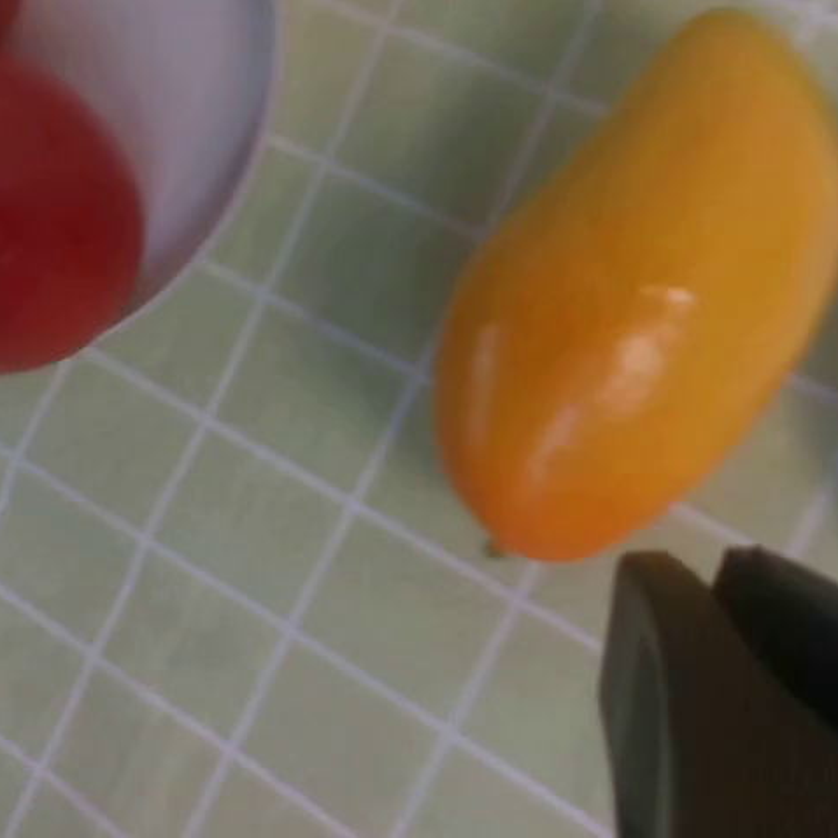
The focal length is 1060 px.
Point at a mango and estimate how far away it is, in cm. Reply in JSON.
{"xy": [644, 295], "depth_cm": 20.5}
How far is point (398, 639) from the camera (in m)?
0.293
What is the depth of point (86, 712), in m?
0.329
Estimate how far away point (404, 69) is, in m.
0.285
